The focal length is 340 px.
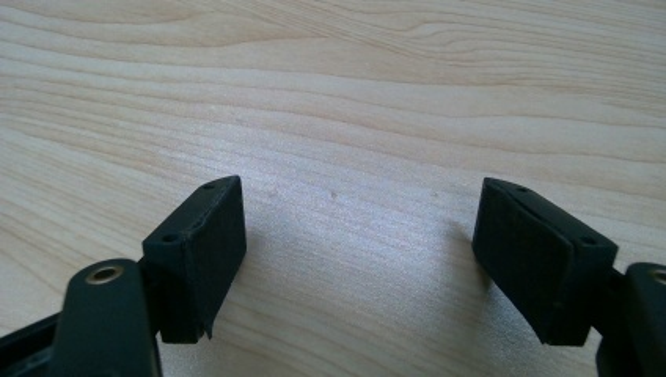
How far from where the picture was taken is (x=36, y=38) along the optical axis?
0.486 ft

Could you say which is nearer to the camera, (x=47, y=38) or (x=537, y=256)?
(x=537, y=256)

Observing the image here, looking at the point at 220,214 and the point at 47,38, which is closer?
the point at 220,214

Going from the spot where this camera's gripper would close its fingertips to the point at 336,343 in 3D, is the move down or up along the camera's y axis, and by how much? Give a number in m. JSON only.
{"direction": "down", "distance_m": 0.035}

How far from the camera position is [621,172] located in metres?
0.116

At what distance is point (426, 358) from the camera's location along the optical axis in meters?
0.089

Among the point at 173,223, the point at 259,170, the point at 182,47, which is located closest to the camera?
the point at 173,223

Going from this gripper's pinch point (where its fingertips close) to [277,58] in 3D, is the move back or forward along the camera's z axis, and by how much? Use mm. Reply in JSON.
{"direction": "forward", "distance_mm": 30}

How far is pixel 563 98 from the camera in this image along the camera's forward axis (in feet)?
0.434

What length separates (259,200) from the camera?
0.111 metres

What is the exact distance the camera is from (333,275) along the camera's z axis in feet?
0.326

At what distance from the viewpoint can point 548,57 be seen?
14.3cm

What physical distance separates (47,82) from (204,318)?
0.132m

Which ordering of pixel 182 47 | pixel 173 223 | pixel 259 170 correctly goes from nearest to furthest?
pixel 173 223
pixel 259 170
pixel 182 47

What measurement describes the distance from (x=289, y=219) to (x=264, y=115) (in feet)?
0.143

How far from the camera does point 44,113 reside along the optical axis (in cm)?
12.8

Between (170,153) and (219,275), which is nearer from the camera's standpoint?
(219,275)

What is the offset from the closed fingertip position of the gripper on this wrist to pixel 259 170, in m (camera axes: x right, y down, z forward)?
(-0.033, -0.013, 0.004)

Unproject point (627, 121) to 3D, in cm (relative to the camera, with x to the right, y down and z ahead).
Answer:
(11.1, -2.5, 12.7)

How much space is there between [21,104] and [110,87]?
3.3 cm

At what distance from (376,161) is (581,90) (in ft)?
0.297

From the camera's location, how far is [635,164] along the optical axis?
118 millimetres

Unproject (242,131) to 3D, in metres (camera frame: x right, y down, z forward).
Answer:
(-0.033, -0.021, 0.124)

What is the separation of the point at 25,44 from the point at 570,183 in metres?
0.223

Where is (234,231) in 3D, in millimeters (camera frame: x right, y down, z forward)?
(-24, 11, 83)

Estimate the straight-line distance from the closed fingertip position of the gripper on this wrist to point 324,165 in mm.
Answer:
19
